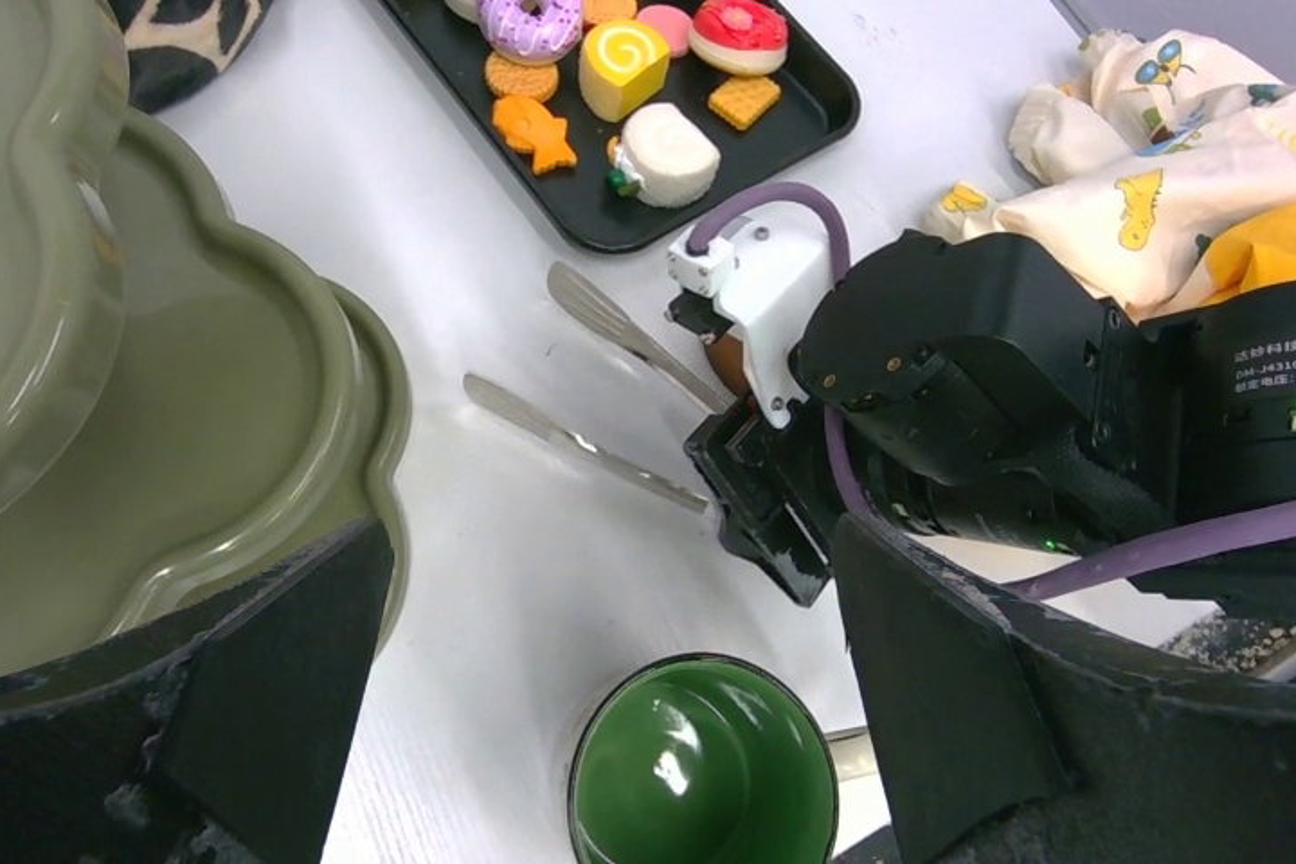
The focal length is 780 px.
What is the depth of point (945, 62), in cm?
58.1
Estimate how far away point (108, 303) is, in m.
0.18
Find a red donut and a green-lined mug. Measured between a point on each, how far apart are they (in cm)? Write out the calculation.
Red donut: at (738, 40), depth ≈ 50.9 cm
Green-lined mug: at (701, 783), depth ≈ 36.4 cm
Gap in the image plane ≈ 42.5 cm
Depth gap = 50.9 − 36.4 = 14.5 cm
Total distance = √(gap in the image plane² + depth gap²) = √(42.5² + 14.5²) = 44.9 cm
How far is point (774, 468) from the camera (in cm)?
31.1
